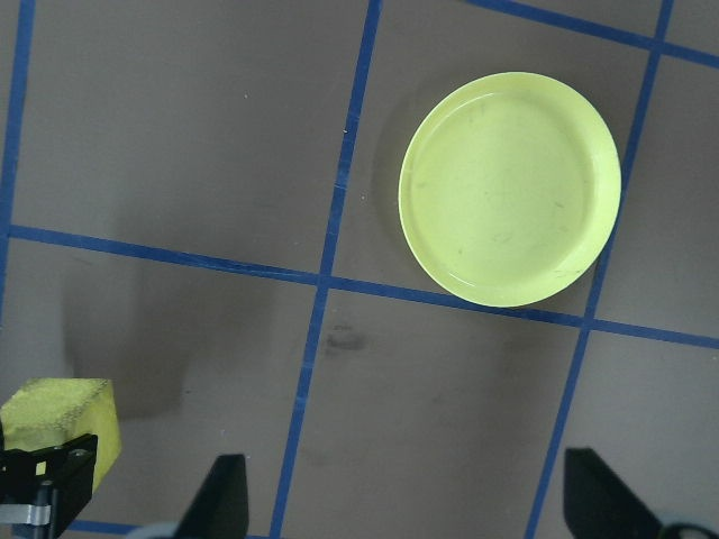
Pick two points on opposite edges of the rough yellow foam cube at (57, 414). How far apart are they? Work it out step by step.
Physical size ≈ 8.3 cm
Edges: (14, 394), (121, 444)
Apparent size = sqrt((121 - 14)^2 + (444 - 394)^2) = 118 px
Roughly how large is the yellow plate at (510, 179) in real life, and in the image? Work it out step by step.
Physical size ≈ 18.5 cm
Edges: (509, 73), (509, 305)
Apparent size = 305 - 73 = 232 px
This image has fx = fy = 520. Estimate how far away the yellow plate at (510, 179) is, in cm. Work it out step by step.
Depth = focal length * physical size / apparent size = 520 * 18.5 / 232 = 41.5 cm
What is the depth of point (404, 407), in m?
0.452
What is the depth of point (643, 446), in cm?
49.0
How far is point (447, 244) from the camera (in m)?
0.428
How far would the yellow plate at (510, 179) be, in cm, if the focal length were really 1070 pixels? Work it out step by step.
Depth = focal length * physical size / apparent size = 1070 * 18.5 / 232 = 85.3 cm
